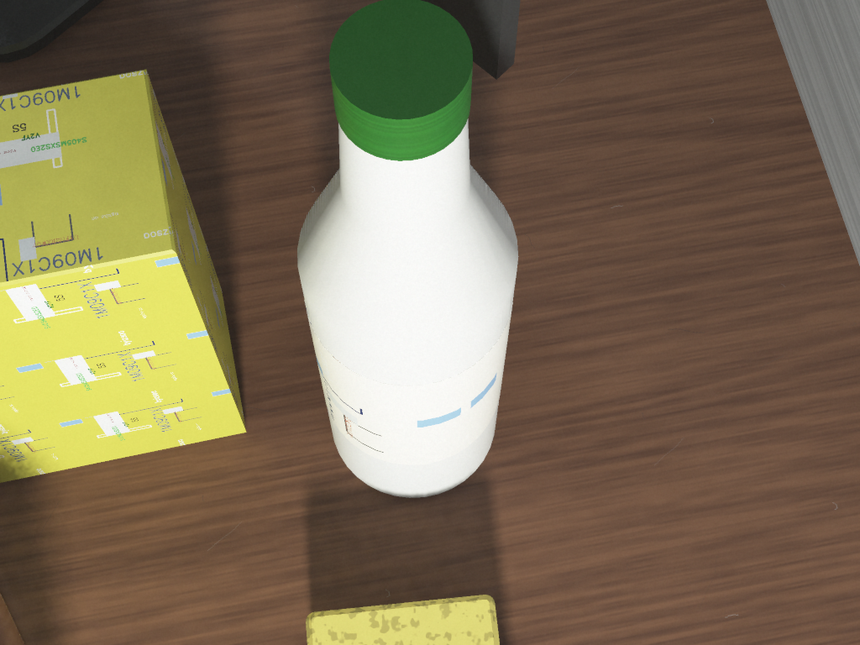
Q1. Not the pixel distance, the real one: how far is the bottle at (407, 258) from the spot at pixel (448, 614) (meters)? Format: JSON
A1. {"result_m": 0.16}

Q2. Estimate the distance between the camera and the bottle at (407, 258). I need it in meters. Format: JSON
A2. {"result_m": 0.33}

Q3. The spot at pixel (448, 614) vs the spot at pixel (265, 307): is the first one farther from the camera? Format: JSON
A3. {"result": false}

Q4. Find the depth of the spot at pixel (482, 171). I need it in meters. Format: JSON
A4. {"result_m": 0.54}

